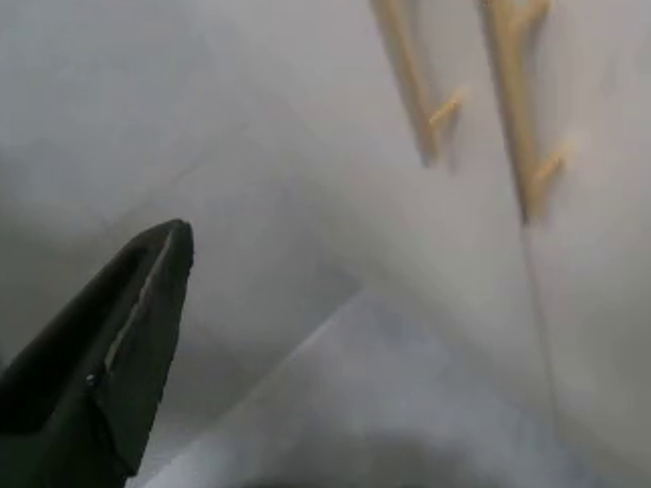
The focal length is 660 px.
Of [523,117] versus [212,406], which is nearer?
[523,117]

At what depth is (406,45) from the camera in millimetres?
345

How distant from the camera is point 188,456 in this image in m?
1.025

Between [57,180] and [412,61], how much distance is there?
1.570 ft

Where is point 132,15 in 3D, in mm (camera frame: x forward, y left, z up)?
(659, 184, 220)

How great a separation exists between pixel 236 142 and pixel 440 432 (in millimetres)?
460

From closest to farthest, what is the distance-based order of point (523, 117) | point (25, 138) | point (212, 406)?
point (523, 117)
point (25, 138)
point (212, 406)

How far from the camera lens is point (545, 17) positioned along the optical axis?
247 mm

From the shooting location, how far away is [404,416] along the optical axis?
2.966 feet

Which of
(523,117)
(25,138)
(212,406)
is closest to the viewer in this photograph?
(523,117)

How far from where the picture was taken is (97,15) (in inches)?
25.31

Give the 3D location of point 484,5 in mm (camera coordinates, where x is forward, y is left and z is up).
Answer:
(264, -65, 98)

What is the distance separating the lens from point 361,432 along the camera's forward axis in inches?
36.12

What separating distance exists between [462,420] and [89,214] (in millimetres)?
526

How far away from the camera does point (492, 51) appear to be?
0.918ft

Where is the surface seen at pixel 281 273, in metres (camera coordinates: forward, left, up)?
(0.933, 0.059, -0.041)

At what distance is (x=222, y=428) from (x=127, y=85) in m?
0.558

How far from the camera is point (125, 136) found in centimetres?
71.7

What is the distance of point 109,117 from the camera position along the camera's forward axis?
2.291 ft

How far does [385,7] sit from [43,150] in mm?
467

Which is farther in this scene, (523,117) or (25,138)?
(25,138)

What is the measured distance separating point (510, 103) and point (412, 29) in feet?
0.232
